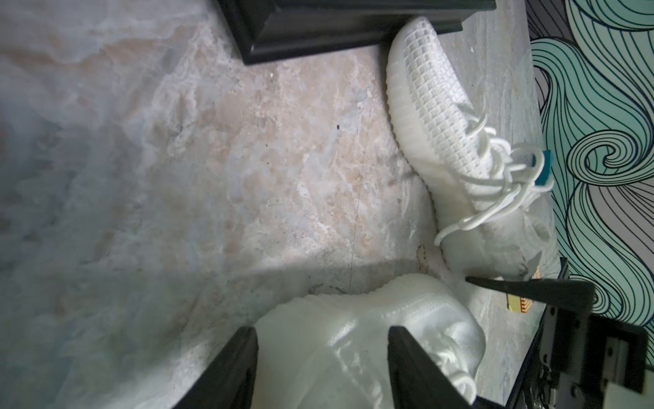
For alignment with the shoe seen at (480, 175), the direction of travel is right.
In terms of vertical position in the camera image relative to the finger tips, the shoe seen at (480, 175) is further up.
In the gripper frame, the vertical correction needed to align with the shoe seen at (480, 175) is 25 millimetres up.
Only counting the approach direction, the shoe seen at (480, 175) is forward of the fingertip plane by 118 millimetres.
